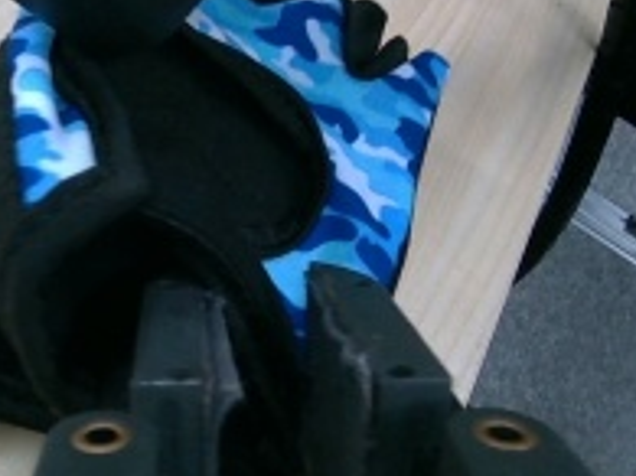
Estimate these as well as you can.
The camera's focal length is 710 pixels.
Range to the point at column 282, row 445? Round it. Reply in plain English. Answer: It's 0.09 m away.
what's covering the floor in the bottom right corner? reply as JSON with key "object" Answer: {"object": "carpet"}
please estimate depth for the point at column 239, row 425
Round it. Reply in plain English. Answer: It's roughly 0.09 m from the lens.
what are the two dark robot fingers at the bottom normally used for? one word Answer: Grasping
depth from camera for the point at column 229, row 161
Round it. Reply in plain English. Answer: Around 0.13 m.
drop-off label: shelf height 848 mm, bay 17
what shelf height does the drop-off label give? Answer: 848 mm
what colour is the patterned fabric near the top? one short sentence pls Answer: The patterned fabric is a mix of blues with some white.
